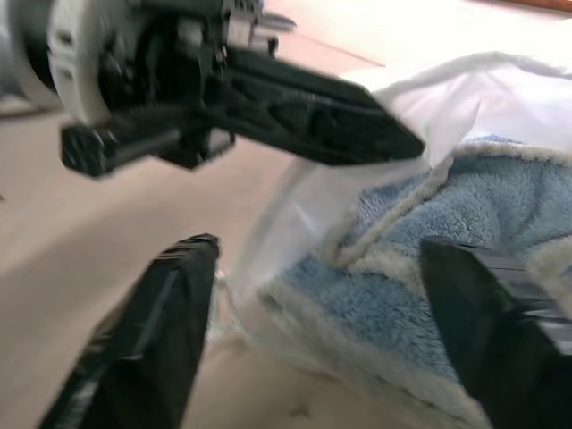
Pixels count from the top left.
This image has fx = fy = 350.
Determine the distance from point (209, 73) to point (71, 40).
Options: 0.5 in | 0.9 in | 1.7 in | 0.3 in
1.7 in
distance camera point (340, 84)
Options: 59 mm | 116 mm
116 mm
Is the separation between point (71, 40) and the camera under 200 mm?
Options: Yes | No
Yes
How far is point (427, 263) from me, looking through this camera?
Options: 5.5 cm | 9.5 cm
9.5 cm
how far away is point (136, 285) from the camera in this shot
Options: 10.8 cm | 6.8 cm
6.8 cm
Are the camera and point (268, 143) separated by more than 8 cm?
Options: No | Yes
Yes
